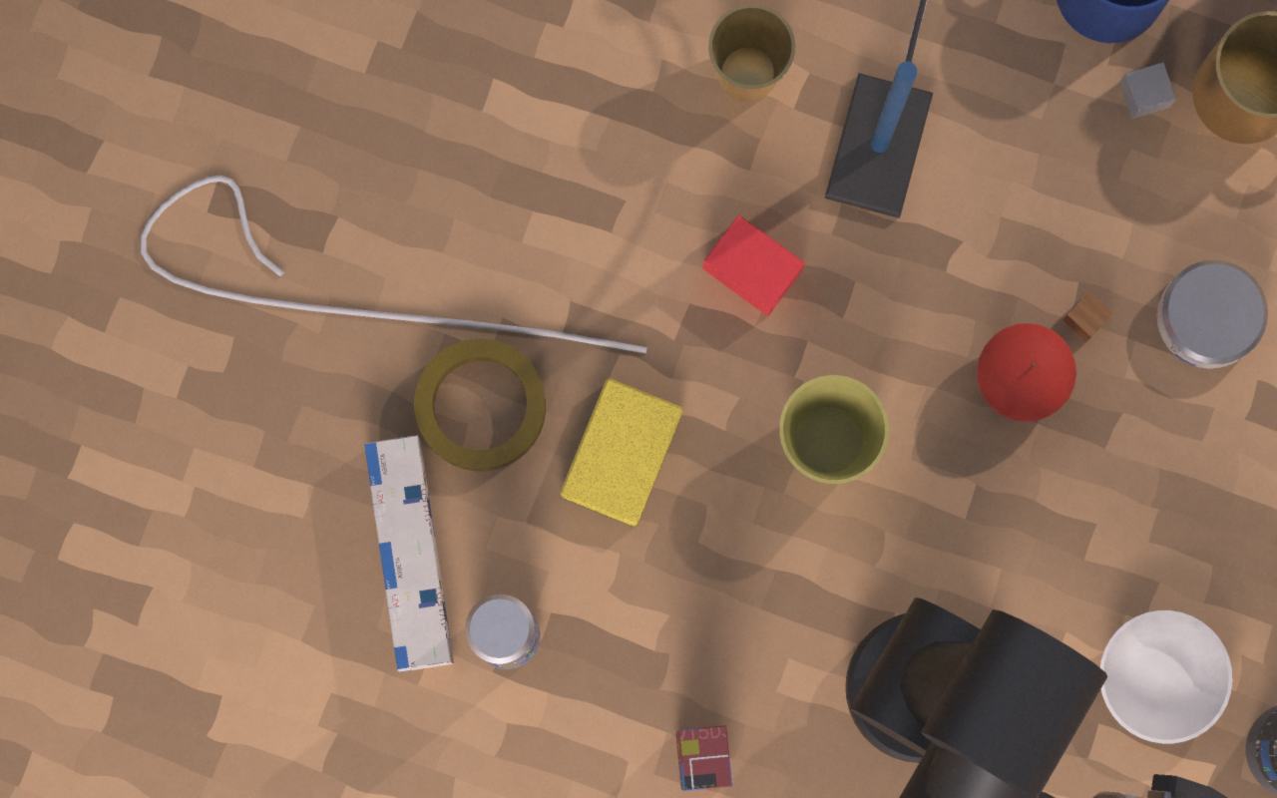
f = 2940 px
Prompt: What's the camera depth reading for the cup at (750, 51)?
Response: The camera is separated from the cup at (750, 51) by 2.43 meters.

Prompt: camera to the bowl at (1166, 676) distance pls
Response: Seen from the camera, the bowl at (1166, 676) lies at a depth of 2.36 meters.

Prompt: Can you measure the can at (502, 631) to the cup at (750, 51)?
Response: The estimated distance from the cup at (750, 51) to the can at (502, 631) is 0.54 meters.

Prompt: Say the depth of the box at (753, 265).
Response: The z-distance from the camera to the box at (753, 265) is 2.37 meters.

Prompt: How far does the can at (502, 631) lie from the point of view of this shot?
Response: Relative to the camera, the can at (502, 631) sits at a depth of 2.24 meters.

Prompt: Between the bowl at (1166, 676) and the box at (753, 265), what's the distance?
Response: In the real scene, the bowl at (1166, 676) and the box at (753, 265) are separated by 0.47 meters, point to point.

